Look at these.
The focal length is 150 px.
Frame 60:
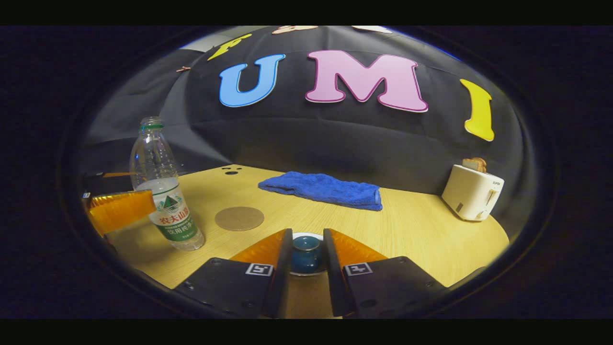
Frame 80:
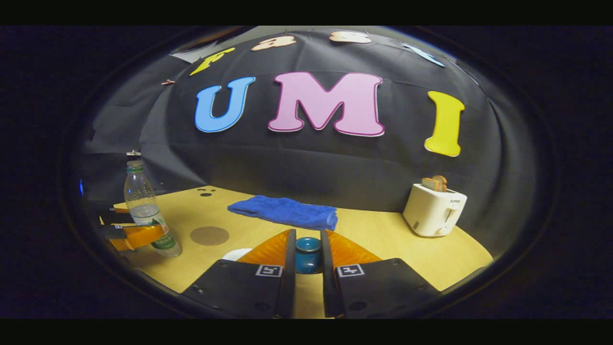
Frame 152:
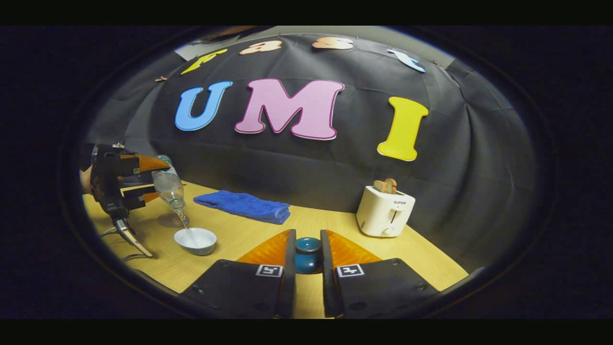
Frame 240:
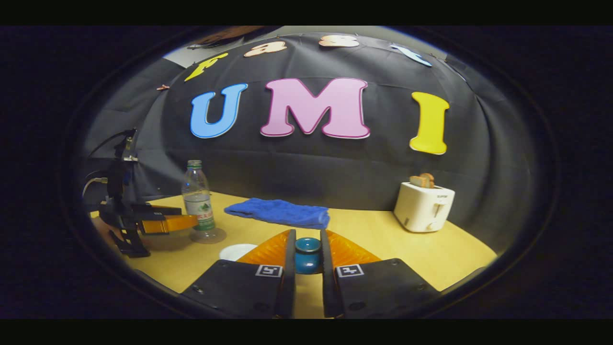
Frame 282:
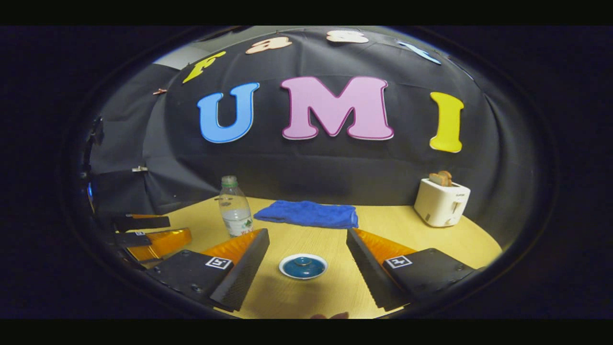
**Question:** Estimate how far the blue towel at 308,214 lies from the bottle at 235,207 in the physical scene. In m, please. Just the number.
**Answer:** 0.299

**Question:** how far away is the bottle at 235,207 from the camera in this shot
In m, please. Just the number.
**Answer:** 0.240

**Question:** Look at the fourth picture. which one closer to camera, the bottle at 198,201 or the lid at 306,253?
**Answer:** lid

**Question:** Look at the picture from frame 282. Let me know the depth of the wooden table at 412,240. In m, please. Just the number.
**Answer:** 0.288

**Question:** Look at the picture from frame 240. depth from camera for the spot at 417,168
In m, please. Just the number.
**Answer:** 0.416

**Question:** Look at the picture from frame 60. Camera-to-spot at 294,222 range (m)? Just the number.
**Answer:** 0.258

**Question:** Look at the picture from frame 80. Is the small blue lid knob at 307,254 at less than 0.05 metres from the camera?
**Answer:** no

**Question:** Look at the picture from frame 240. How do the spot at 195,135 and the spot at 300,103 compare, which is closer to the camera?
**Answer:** spot at 300,103

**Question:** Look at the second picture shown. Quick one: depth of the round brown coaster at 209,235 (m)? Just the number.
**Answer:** 0.257

